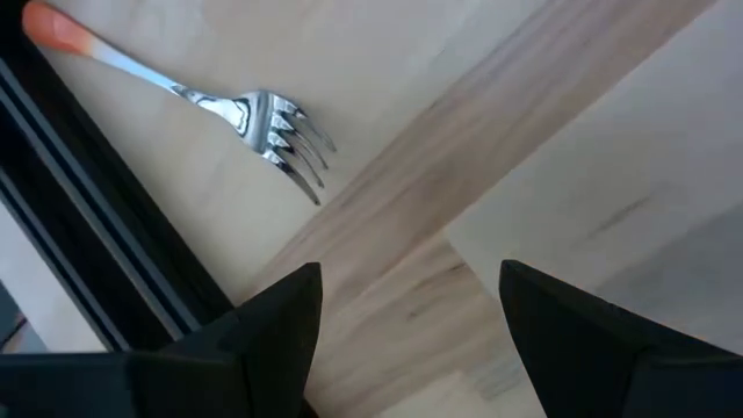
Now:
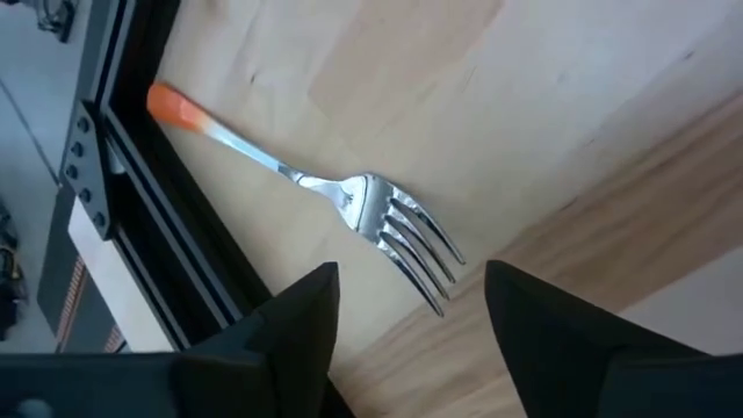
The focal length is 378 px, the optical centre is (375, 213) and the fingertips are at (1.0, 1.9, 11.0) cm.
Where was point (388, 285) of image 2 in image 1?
[285, 202]
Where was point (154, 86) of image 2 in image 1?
[30, 5]
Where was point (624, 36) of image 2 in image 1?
out of view
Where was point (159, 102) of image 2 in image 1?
[33, 21]
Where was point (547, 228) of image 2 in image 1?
[417, 128]
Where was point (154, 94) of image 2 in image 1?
[29, 13]
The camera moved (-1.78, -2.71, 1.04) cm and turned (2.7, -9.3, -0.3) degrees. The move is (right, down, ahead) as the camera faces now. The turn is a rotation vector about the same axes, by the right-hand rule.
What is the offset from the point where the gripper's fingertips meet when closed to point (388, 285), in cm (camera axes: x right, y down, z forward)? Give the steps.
Same point in image 1: (285, 202)
Lens distortion: small
With the camera's turn undone = (285, 202) rotated by (-2.7, 9.3, 0.3) degrees = (348, 220)
Shift in y = 220 - 285 = -65 px
Pixels from centre = 220 - 213 = 7 px
Depth = (focal length * move down - pixels from centre * move ahead) / shift = (378 * (-2.71) - 7 * 1.04) / (-65) = (-1024.38 - 7.28) / (-65) = -1031.66 / (-65) = 15.9 cm
Right of the camera = (x - centre x) * depth / focal length = (388 - 375) * 15.9 / 378 = 0.5 cm
Down from the camera = (y - centre y) * depth / focal length = (285 - 213) * 15.9 / 378 = 3.0 cm
From the fingertips = (right, down, depth) - fingertips = (0.5, 3.0, 15.9) - (1.0, 1.9, 11.0) = (-0.5, 1.1, 4.9) cm
Would the fingertips close on that exact spot? no
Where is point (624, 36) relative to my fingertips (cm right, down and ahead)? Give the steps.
Same point in image 1: out of view, so can't triangulate
Estimated depth ≈ 9.8 cm
Right of the camera = (x - centre x) * depth / focal length = (624 - 375) * 9.8 / 378 = 6.5 cm
Down from the camera = (y - centre y) * depth / focal length = (36 - 213) * 9.8 / 378 = -4.6 cm
From the fingertips = (right, down, depth) - fingertips = (6.5, -4.6, 9.8) - (1.0, 1.9, 11.0) = (5.5, -6.5, -1.2) cm
Would the fingertips close on that exact spot? no
